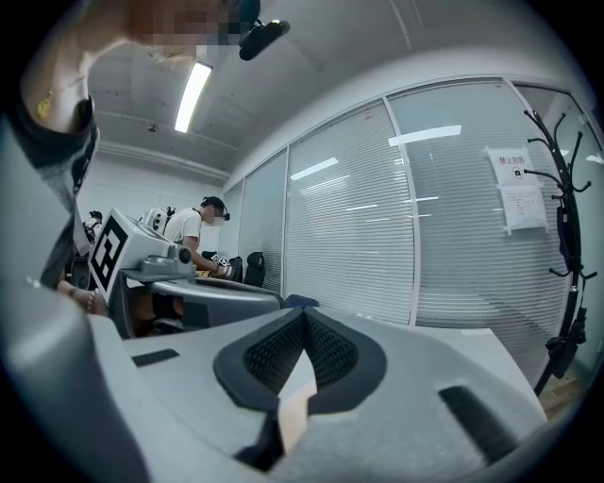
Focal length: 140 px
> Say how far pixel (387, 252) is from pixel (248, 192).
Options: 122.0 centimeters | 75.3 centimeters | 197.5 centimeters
197.5 centimeters
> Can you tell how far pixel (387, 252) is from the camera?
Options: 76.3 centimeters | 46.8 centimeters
76.3 centimeters
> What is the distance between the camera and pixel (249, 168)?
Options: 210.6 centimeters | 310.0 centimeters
210.6 centimeters
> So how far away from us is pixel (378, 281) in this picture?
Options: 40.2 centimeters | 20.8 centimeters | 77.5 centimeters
77.5 centimeters
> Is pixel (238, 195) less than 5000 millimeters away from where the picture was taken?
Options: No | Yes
Yes
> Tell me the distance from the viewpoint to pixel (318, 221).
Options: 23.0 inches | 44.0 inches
44.0 inches
